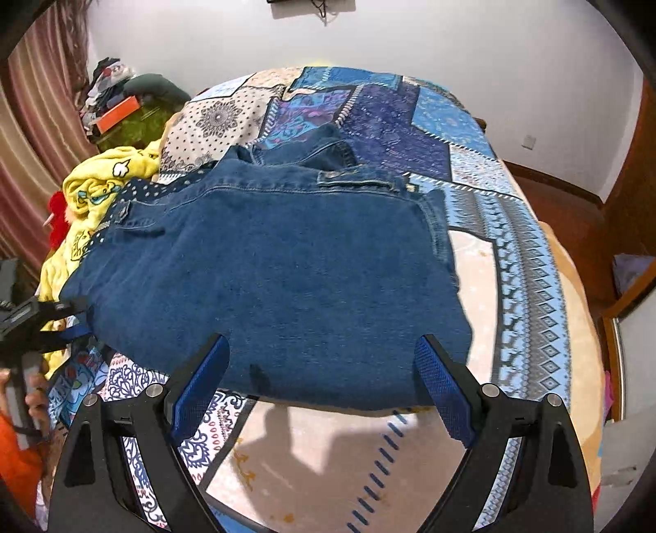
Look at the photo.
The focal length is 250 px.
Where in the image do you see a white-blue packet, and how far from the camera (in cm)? I don't see a white-blue packet.
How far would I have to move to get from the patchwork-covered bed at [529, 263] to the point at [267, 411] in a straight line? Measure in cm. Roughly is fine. 28 cm
